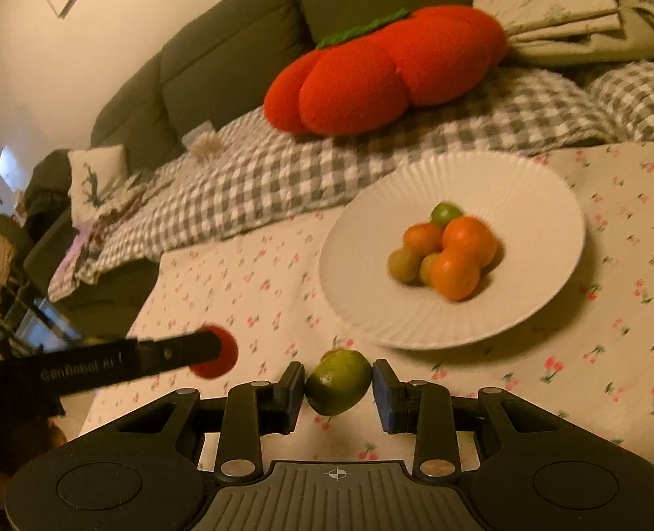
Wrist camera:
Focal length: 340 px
**Between the surface at 448,447 and the surface at 389,155, what's closest to the camera?
A) the surface at 448,447
B) the surface at 389,155**
A)

**please estimate depth for the surface at 129,237
A) 25.9 in
B) 15.4 in**
A)

**how far is it the surface at 389,155 to the surface at 577,522
A) 7.6 in
B) 29.6 in
C) 15.0 in
D) 3.9 in**
C)

**What distance is there between the surface at 128,192 and the surface at 63,212?
A) 25.7 in
B) 46.2 in**
A)

**Camera-to-surface at 577,522 range?
A) 1.2 in
B) 0.6 in**
A)

**I'd like the distance from the camera to the surface at 63,299.
A) 23.5 in
B) 40.2 in**
B)

